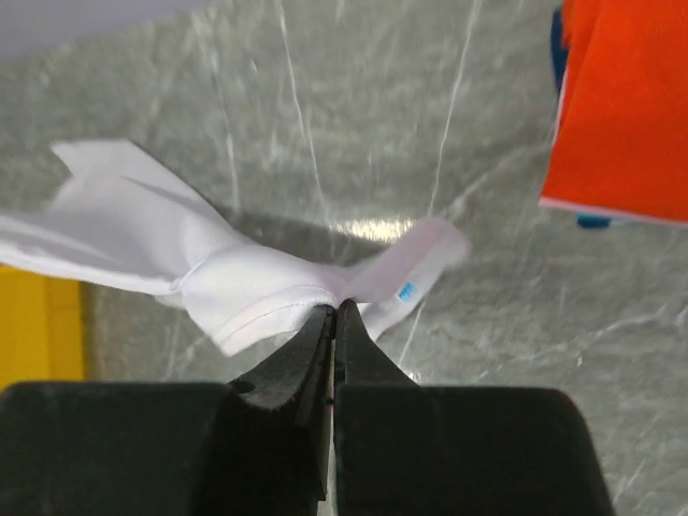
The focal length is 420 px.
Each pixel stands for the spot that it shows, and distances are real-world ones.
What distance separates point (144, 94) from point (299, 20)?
0.778ft

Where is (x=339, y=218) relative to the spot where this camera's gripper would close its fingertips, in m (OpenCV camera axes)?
(-0.009, -0.060, 0.321)

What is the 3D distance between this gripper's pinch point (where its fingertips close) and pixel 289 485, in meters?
0.089

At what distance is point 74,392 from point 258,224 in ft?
1.582

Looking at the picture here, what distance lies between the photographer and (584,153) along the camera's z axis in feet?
1.014

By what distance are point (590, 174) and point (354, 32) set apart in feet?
0.966

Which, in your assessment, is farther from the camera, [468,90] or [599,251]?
[468,90]

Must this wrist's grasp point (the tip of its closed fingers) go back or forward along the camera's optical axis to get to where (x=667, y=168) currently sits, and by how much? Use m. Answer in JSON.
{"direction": "forward", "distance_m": 0.135}

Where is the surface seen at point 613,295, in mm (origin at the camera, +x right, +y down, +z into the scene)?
(238, 36, 382)

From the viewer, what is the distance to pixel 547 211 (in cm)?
39.9

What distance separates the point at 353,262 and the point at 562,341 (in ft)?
0.728

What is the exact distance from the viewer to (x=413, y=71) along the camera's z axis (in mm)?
439

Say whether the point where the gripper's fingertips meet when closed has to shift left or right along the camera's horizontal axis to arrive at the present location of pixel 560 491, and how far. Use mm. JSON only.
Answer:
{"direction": "right", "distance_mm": 20}

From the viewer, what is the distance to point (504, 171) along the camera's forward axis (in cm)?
41.1

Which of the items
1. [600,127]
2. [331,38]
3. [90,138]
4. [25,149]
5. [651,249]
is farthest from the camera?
[25,149]

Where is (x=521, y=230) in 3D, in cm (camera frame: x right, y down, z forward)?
(16.4, -2.5, 40.7)

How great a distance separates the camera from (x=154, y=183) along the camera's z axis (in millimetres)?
546

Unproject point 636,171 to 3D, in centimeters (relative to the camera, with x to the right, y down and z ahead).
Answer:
(19.9, -5.9, 29.3)

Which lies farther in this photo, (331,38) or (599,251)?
(331,38)

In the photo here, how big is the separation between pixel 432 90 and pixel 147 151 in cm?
37.9

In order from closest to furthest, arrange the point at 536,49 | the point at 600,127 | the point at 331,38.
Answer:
the point at 600,127
the point at 536,49
the point at 331,38

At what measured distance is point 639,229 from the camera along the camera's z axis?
37.4 centimetres

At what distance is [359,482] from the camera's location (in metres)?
0.030

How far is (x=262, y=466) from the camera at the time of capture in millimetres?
48

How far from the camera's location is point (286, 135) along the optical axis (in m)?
0.490

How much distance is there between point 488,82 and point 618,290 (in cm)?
23.2

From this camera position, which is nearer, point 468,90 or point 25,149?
point 468,90
